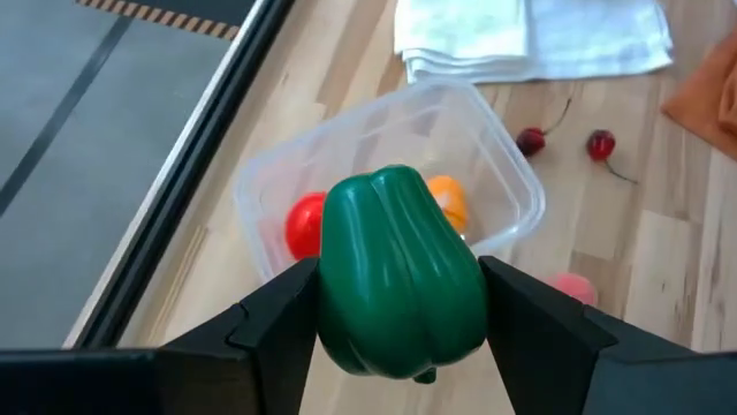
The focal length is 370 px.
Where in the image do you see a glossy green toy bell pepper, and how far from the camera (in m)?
(399, 273), 0.086 m

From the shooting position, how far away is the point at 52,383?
35mm

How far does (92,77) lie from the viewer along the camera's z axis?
1.467m

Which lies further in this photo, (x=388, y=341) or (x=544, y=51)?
(x=544, y=51)

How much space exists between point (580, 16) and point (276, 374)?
0.419m

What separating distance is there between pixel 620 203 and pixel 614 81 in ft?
0.384

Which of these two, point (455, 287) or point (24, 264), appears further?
point (24, 264)

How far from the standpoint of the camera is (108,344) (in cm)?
29.7

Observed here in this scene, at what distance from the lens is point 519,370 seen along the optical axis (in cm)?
8.1

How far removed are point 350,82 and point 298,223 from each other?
16.5 centimetres

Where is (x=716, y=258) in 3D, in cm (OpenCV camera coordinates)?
(25.8, 3.6, 27.5)

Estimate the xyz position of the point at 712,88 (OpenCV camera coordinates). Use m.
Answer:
(0.290, -0.104, 0.314)

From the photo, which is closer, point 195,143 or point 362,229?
point 362,229

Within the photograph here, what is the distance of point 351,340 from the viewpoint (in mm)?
87

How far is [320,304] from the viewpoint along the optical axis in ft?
0.310

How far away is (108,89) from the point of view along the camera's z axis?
1438mm

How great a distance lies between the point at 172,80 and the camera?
1.422 m

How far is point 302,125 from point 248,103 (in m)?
0.063
